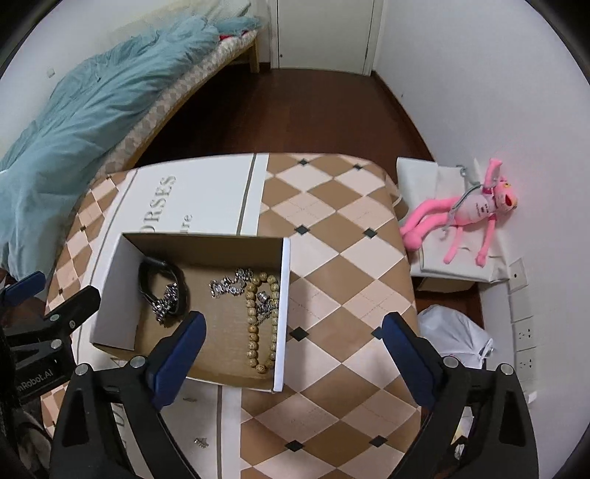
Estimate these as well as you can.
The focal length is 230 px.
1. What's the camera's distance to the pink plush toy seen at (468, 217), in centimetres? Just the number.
52.3
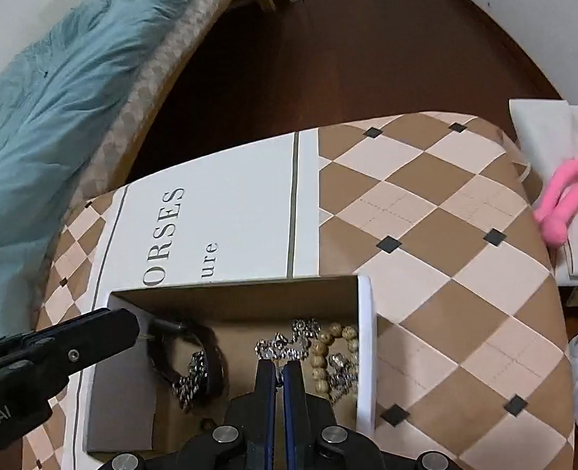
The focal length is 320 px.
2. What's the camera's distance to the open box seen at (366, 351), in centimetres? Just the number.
13.1
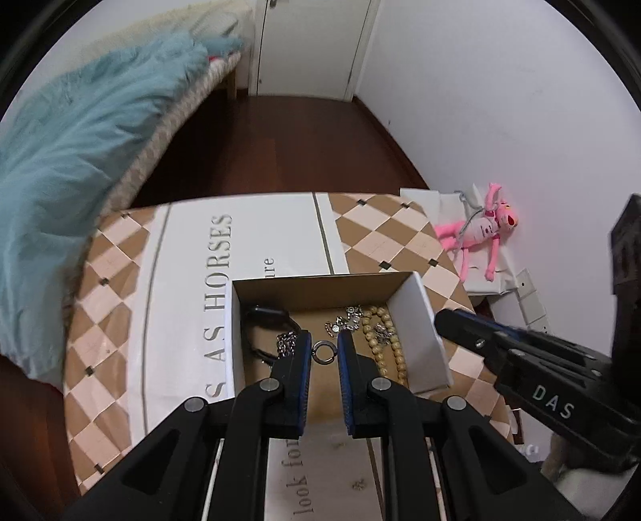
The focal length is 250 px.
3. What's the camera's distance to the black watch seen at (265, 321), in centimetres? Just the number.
24.7
